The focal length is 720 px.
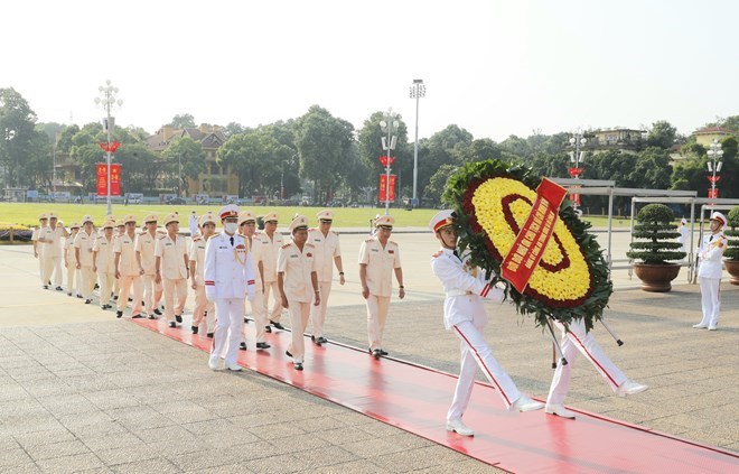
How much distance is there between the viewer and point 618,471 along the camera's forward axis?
5258 millimetres

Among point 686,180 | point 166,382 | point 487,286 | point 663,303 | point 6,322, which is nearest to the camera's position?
point 487,286

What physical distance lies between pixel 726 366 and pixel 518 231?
4.95 metres

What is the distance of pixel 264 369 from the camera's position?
337 inches

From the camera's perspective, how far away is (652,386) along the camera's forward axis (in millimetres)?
8062

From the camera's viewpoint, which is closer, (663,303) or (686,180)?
(663,303)

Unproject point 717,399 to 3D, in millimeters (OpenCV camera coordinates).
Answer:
(3655, 1707, 7531)

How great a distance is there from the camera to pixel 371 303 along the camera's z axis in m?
9.35

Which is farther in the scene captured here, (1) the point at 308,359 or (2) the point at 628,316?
(2) the point at 628,316

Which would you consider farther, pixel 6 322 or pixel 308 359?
pixel 6 322

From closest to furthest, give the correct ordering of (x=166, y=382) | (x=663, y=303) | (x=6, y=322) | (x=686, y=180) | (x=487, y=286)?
(x=487, y=286) < (x=166, y=382) < (x=6, y=322) < (x=663, y=303) < (x=686, y=180)

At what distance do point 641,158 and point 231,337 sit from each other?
67873mm

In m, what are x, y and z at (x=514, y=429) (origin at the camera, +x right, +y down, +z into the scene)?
(1.27, 1.69, 6.27)

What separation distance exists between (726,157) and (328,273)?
6349 centimetres

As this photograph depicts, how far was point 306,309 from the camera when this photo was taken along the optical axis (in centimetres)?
891

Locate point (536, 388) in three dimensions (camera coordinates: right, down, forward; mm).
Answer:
(1831, 1653, 7836)

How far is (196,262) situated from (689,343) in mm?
7634

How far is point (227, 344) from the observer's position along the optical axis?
8648 mm

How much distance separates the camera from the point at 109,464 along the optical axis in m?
5.32

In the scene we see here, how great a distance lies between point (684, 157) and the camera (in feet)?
233

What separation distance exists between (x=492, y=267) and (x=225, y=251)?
392cm

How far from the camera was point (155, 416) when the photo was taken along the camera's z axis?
657 cm

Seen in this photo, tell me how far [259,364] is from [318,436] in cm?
294
